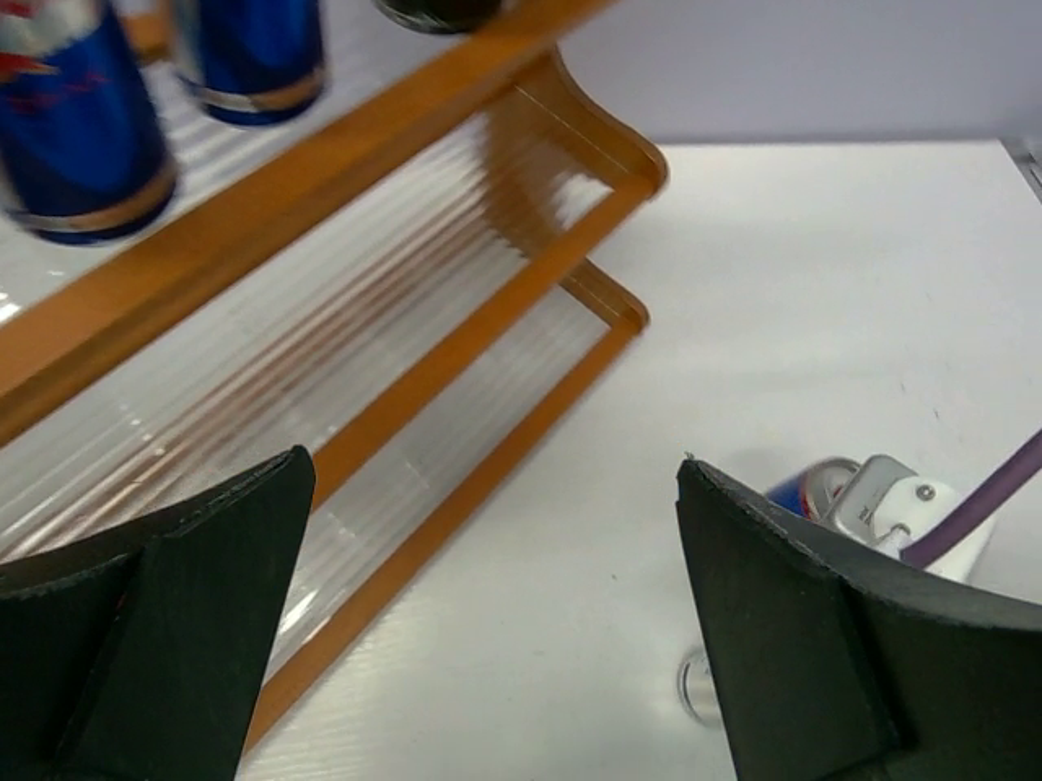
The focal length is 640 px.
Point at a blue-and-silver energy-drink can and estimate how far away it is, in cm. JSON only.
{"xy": [248, 56], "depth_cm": 19.4}
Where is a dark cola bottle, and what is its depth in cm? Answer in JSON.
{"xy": [435, 23], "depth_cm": 25.3}
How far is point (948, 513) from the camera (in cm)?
21.8
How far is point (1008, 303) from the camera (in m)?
0.641
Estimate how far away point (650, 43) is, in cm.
55.4
